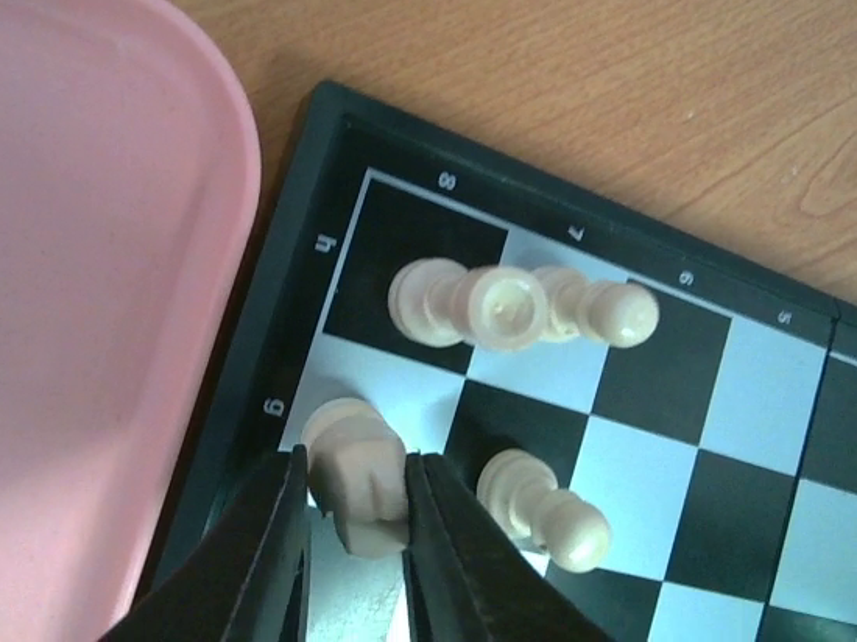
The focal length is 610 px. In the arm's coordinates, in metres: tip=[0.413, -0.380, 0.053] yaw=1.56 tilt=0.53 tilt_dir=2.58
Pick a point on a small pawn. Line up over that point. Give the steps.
Small pawn: at (491, 307)
Spot straight below the gripper: (357, 490)
Offset right in the picture ≈ 0.019 m
Offset up in the picture ≈ 0.028 m
Picture right, in the arm's axes = (cos(yaw), sin(yaw)) = (cos(1.56), sin(1.56)) = (0.011, 1.000)
Picture up, in the arm's axes = (-sin(yaw), cos(yaw)) = (-1.000, 0.011)
Move = offset right × picture right + offset up × picture up = 0.019 × (0.011, 1.000) + 0.028 × (-1.000, 0.011) = (-0.028, 0.019) m
Goal = tip + move = (0.413, -0.380) + (-0.028, 0.019) = (0.385, -0.361) m
Length of the move = √((-0.028)² + 0.019²) = 0.034 m
Already lined up (within 0.02 m)? 0.034 ≥ 0.02, so no
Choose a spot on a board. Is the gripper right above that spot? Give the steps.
Board: at (703, 435)
Spot straight below the gripper: (357, 490)
Offset right in the picture ≈ 0.090 m
Offset up in the picture ≈ -0.004 m
Picture right, in the arm's axes = (cos(yaw), sin(yaw)) = (cos(1.56), sin(1.56)) = (0.011, 1.000)
Picture up, in the arm's axes = (-sin(yaw), cos(yaw)) = (-1.000, 0.011)
Move = offset right × picture right + offset up × picture up = 0.090 × (0.011, 1.000) + (-0.004) × (-1.000, 0.011) = (0.005, 0.090) m
Goal = tip + move = (0.413, -0.380) + (0.005, 0.090) = (0.418, -0.290) m
Length of the move = √(0.005² + 0.090²) = 0.090 m
Lined up (within 0.02 m)? 0.090 ≥ 0.02, so no
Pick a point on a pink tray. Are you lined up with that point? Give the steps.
Pink tray: at (58, 142)
Spot straight below the gripper: (357, 490)
Offset right in the picture ≈ -0.049 m
Offset up in the picture ≈ 0.059 m
Picture right, in the arm's axes = (cos(yaw), sin(yaw)) = (cos(1.56), sin(1.56)) = (0.011, 1.000)
Picture up, in the arm's axes = (-sin(yaw), cos(yaw)) = (-1.000, 0.011)
Move = offset right × picture right + offset up × picture up = -0.049 × (0.011, 1.000) + 0.059 × (-1.000, 0.011) = (-0.060, -0.048) m
Goal = tip + move = (0.413, -0.380) + (-0.060, -0.048) = (0.353, -0.428) m
Length of the move = √((-0.060)² + (-0.048)²) = 0.077 m
Lined up (within 0.02 m)? 0.077 ≥ 0.02, so no
